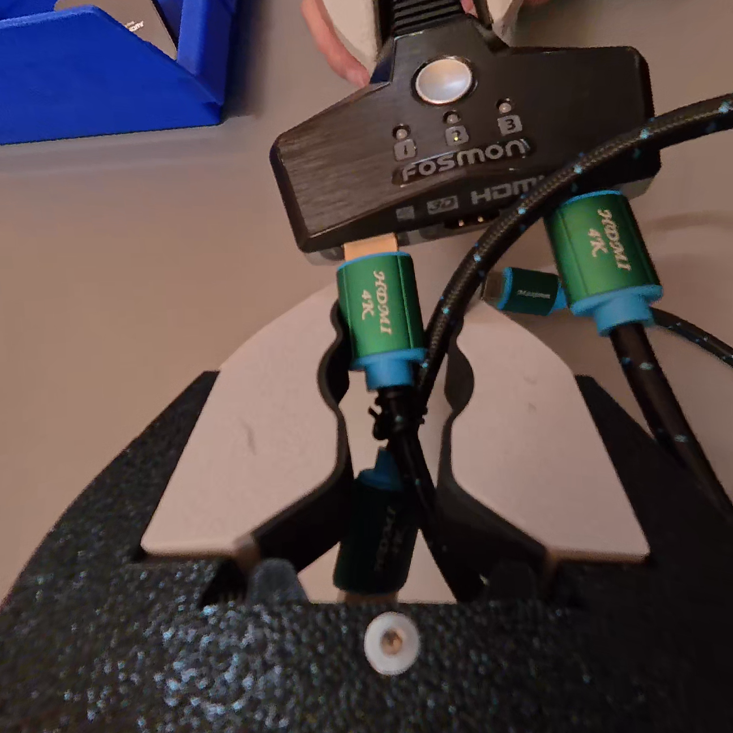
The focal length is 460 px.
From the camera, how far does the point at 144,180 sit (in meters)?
0.30

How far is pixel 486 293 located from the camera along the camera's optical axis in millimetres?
231

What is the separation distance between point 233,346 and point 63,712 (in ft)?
0.78

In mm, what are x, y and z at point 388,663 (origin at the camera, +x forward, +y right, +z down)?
(54, 3, 32)

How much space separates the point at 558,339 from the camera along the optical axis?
0.23 metres

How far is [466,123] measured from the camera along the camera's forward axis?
10.7cm

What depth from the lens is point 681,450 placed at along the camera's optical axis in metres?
0.09

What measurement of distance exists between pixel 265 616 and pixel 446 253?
0.22 metres

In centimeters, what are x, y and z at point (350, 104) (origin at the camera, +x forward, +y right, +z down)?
(11.7, -0.3, -7.1)

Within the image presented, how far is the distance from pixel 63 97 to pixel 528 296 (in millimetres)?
285

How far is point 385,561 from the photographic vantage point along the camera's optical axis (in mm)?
113

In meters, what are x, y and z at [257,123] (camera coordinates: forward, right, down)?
(0.286, -0.068, -0.159)

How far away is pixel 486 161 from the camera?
0.10 metres

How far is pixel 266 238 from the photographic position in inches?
10.94

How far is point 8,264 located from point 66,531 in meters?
0.34

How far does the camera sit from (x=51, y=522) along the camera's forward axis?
0.30 m
